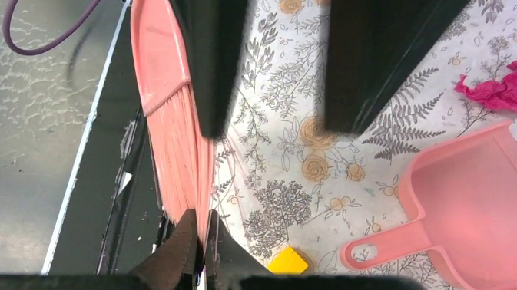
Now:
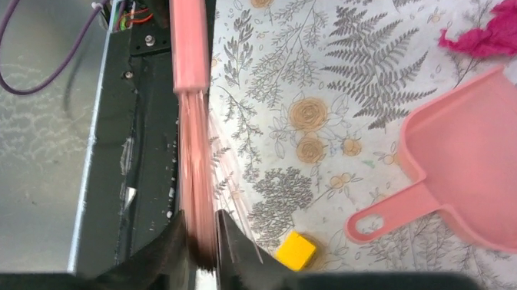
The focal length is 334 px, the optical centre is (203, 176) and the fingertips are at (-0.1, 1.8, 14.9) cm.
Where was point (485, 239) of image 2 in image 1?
[466, 283]
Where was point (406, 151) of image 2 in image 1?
[410, 187]
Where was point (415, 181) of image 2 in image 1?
[414, 218]
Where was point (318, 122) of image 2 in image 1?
[327, 141]
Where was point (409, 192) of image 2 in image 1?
[406, 228]
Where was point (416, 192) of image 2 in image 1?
[412, 229]
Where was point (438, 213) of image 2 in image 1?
[427, 252]
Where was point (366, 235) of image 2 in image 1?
[359, 262]
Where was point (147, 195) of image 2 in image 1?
[143, 183]
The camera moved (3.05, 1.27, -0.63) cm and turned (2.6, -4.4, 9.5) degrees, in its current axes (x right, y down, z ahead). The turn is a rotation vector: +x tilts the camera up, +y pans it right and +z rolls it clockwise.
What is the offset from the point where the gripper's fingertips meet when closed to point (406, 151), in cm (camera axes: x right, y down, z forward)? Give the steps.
Match in image 1: (410, 187)
Lens distortion: small
With the camera's turn undone = (410, 187) rotated by (-2.6, 4.4, -9.5) degrees = (447, 165)
Shift in x = 447 - 406 = 41 px
Pixels from centre = 447 - 203 = 244 px
Depth = (focal length * move right - pixels from centre * move ahead) / shift = (334 * 3.05 - 244 * (-0.63)) / 41 = (1018.7 - (-153.72)) / 41 = 1172.42 / 41 = 28.6 cm
Right of the camera: about 17.7 cm
Down from the camera: about -2.2 cm
From the fingertips = (right, down, depth) - fingertips = (17.7, -2.2, 28.6) - (-0.1, 1.8, 14.9) = (17.8, -4.0, 13.7) cm
Would the fingertips close on that exact spot? no
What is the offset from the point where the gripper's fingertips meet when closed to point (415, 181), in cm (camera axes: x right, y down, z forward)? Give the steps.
Match in image 1: (414, 218)
Lens distortion: small
With the camera's turn undone = (414, 218) rotated by (-2.6, 4.4, -9.5) degrees = (458, 196)
Shift in x = 458 - 415 = 43 px
Pixels from centre = 458 - 203 = 255 px
Depth = (focal length * move right - pixels from centre * move ahead) / shift = (334 * 3.05 - 255 * (-0.63)) / 43 = (1018.7 - (-160.65)) / 43 = 1179.35 / 43 = 27.4 cm
Right of the camera: about 17.7 cm
Down from the camera: about 0.4 cm
From the fingertips = (right, down, depth) - fingertips = (17.7, 0.4, 27.4) - (-0.1, 1.8, 14.9) = (17.8, -1.4, 12.5) cm
Would the fingertips close on that exact spot? no
